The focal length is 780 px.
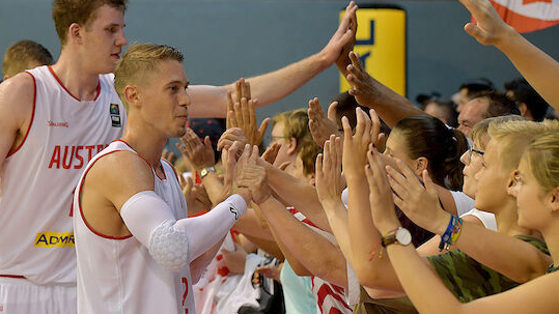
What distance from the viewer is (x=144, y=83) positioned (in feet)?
9.97

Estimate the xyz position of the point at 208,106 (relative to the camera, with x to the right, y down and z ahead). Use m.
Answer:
(-0.37, -0.27, 4.05)

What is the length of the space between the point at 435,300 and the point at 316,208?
58.9 inches

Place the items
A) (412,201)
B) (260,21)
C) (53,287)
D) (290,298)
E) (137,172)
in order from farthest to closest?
1. (260,21)
2. (290,298)
3. (53,287)
4. (137,172)
5. (412,201)

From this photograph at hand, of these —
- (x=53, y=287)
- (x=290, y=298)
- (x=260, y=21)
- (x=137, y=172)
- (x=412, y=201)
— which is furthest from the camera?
(x=260, y=21)

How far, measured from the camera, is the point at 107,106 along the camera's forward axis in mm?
3781

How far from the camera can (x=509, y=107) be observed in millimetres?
4922

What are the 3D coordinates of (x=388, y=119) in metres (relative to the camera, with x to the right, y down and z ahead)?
(0.61, -0.21, 4.39)

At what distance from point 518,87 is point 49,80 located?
12.6 feet

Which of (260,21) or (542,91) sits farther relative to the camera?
(260,21)

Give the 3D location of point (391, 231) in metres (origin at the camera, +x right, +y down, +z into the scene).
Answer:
(0.33, 0.22, 2.30)

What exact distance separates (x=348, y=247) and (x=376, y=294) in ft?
0.79

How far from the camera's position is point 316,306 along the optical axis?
461 centimetres

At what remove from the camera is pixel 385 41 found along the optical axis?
30.5 ft

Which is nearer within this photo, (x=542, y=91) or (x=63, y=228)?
(x=542, y=91)

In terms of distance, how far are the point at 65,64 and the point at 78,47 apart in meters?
0.10

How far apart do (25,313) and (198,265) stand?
874 millimetres

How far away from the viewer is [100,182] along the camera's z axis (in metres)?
2.84

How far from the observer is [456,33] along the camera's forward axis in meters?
12.7

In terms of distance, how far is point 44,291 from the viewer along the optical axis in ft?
11.7

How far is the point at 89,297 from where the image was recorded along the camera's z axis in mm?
2910

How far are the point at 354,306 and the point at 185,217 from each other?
0.98m

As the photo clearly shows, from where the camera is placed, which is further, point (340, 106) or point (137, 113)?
point (340, 106)
